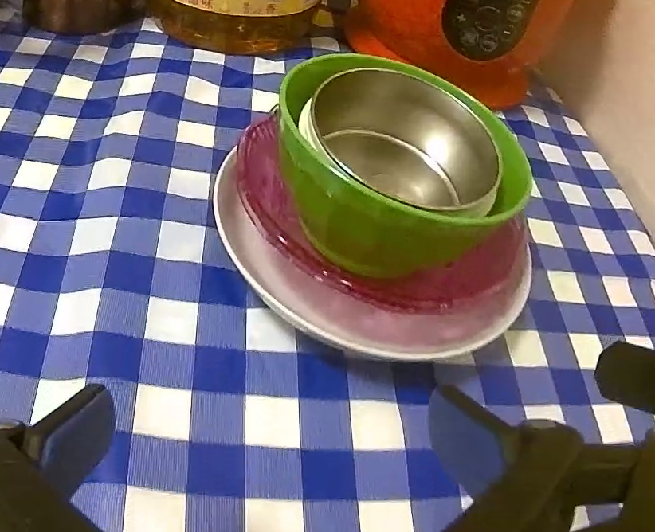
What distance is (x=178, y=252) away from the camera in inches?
13.71

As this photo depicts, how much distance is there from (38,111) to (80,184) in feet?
0.313

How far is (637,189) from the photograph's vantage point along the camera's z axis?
52.9 cm

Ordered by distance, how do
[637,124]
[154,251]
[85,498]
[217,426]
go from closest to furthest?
[85,498], [217,426], [154,251], [637,124]

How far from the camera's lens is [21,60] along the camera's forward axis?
0.447 meters

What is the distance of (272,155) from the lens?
354 mm

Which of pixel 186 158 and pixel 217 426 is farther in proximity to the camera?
pixel 186 158

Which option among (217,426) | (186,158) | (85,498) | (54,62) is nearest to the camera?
(85,498)

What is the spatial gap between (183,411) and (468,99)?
0.836 ft

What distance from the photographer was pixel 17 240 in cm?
33.2

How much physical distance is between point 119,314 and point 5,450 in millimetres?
235

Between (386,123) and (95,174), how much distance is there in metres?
0.197

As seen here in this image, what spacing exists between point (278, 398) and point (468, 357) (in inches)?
4.85

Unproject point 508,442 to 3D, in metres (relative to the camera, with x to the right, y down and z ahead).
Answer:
(0.033, 0.032, 0.102)

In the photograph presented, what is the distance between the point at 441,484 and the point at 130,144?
30.3 cm

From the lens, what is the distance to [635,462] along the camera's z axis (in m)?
0.085

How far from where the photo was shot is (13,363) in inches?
11.03

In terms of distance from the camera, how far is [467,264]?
331 mm

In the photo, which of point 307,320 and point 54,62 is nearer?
point 307,320

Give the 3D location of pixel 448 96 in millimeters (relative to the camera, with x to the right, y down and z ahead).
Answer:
(76, -105, 356)

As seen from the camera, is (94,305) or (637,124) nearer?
(94,305)

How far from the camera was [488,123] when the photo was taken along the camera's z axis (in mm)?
357

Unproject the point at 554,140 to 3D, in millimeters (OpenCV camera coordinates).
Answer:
(230, -124, 559)
